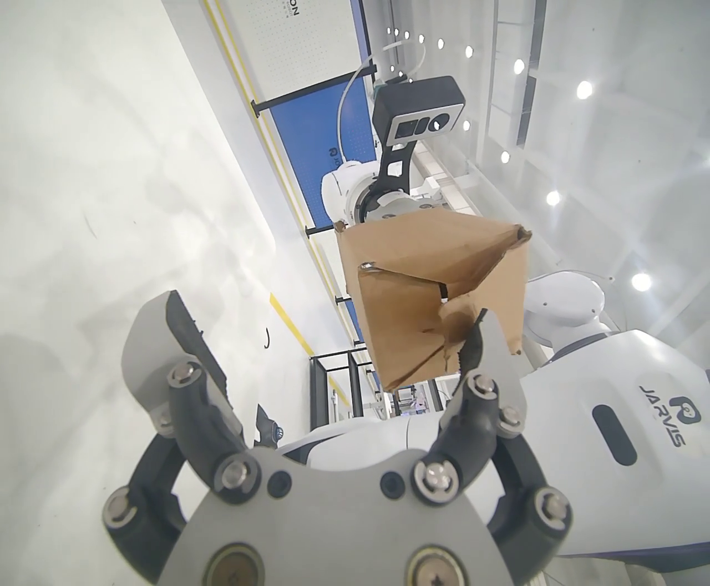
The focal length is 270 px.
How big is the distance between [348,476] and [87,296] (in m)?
0.220

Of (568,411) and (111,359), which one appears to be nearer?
(111,359)

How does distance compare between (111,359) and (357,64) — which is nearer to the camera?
(111,359)

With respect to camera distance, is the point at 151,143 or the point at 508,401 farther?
the point at 151,143

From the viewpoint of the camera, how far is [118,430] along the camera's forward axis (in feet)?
0.589

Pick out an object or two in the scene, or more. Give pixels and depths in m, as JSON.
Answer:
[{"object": "carton", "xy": [433, 278], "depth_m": 0.128}]

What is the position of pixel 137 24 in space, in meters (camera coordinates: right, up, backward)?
(-0.230, 0.312, -0.266)

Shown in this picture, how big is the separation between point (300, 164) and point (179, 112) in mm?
2855

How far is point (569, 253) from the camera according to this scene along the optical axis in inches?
162.78

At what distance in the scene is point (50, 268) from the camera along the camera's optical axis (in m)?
0.156

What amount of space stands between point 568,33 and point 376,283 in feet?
17.856

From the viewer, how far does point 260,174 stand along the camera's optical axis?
2384mm

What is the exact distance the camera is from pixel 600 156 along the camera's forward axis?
3267 mm

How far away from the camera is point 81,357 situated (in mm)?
165

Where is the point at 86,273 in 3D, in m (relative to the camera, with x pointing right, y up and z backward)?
(-0.180, 0.017, -0.180)

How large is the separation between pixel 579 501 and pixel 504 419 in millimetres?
370

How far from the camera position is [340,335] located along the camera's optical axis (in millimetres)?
4284

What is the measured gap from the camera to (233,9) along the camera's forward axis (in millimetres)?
1919
